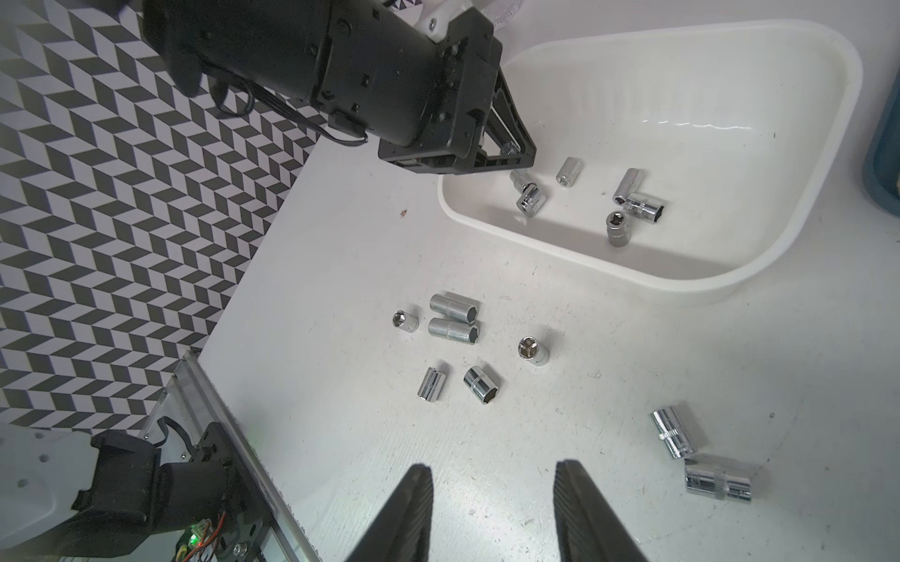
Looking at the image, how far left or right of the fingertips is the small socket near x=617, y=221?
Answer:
Close to 10.6 centimeters to the right.
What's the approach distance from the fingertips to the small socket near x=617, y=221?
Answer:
I'd say 16.7 centimeters.
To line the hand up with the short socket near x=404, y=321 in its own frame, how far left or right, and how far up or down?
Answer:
To center the short socket near x=404, y=321 on the tool axis, the gripper moves 6.3 centimeters to the left and 7.1 centimeters down.
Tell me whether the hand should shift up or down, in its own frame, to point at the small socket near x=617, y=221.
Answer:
In the end effector's frame, the vertical direction toward the small socket near x=617, y=221 is up.
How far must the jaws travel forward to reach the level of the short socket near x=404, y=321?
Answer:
19.4 centimeters.
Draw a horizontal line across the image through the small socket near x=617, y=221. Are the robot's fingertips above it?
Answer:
No.
